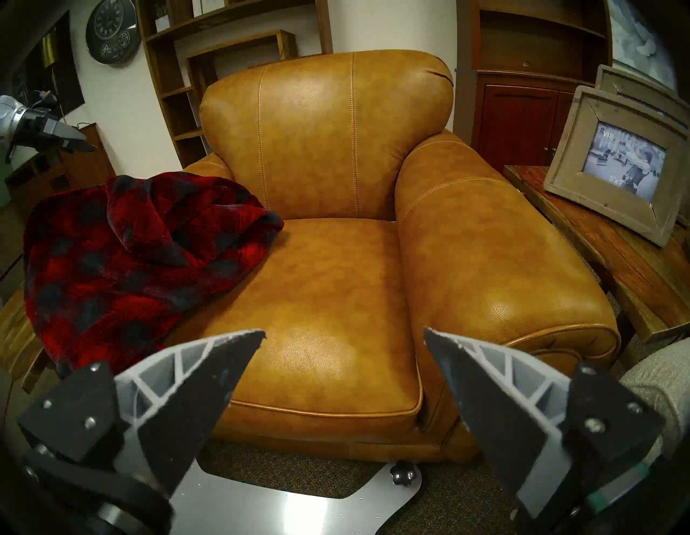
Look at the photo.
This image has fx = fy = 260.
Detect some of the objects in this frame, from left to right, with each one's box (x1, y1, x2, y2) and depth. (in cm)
red plaid blanket: [24, 172, 283, 373], 41.3 cm
wooden bookshelf: [136, 0, 333, 167], 158.5 cm
brown leather armchair: [166, 50, 619, 461], 69.0 cm
wooden cabinet: [472, 71, 582, 172], 120.1 cm

